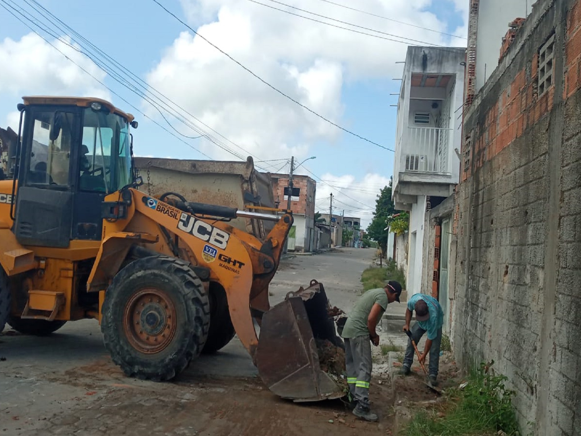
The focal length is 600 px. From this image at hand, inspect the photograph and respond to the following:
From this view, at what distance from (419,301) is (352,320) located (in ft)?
5.00

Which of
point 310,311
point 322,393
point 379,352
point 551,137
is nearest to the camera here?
point 551,137

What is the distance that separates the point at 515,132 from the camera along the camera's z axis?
19.8 feet

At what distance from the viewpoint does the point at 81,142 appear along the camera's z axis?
26.2 ft

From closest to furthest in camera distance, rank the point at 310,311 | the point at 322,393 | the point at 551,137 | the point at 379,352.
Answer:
the point at 551,137 → the point at 322,393 → the point at 310,311 → the point at 379,352

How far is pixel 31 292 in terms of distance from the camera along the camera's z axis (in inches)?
313

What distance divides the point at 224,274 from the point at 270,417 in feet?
6.42

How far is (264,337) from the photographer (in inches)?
261

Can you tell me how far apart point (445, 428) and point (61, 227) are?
214 inches

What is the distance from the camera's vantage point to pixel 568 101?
4392 mm

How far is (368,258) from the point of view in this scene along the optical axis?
52.1 metres

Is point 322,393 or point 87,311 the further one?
point 87,311

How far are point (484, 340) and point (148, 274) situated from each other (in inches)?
154

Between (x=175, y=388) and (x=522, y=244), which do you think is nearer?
(x=522, y=244)

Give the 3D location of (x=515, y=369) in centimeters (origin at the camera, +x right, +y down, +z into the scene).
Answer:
(199, 134, 540)

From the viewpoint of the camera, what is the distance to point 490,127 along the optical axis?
725 cm

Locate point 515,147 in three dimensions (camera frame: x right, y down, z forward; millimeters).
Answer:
(2198, -692, 5931)

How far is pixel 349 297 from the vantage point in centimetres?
1920

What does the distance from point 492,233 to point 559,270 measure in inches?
95.9

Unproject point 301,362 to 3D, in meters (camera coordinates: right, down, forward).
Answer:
(0.12, 1.56, 6.48)

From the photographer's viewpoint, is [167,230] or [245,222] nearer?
[167,230]

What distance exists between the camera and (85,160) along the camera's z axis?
805 cm

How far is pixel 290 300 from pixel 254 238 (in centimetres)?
161
